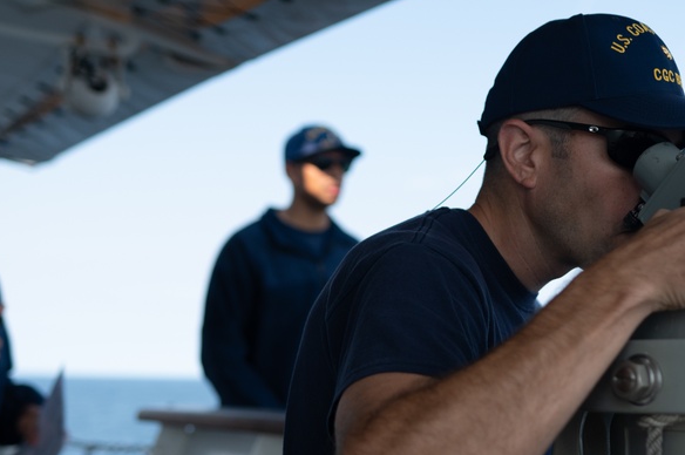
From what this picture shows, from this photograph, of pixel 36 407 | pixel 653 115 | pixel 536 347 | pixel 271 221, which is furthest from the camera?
pixel 271 221

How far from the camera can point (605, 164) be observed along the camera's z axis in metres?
1.33

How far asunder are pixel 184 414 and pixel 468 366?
81.7 inches

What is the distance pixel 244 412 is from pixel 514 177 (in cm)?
165

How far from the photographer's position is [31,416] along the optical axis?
2.82 metres

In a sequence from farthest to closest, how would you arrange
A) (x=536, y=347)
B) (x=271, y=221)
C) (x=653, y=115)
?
(x=271, y=221)
(x=653, y=115)
(x=536, y=347)

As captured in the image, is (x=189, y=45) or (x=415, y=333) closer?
(x=415, y=333)

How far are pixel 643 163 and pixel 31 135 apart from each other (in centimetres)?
502

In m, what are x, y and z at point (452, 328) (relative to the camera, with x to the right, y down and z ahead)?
(0.13, 0.12, 1.16)

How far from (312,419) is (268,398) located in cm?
237

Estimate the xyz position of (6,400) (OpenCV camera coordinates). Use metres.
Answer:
(-0.95, 0.49, 2.88)

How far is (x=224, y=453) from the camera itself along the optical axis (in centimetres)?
296

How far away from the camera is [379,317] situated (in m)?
1.13

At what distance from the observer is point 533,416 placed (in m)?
0.97

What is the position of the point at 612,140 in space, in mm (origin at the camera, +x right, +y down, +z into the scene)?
(352, -114, 1313)

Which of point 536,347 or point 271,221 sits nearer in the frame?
point 536,347

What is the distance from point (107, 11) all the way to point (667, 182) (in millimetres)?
3294

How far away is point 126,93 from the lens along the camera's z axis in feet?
15.3

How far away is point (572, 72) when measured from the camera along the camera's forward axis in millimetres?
1330

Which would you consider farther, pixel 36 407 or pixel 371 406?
pixel 36 407

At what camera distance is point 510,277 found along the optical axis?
4.68ft

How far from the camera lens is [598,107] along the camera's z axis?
130 cm

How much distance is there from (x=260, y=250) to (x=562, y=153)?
260cm
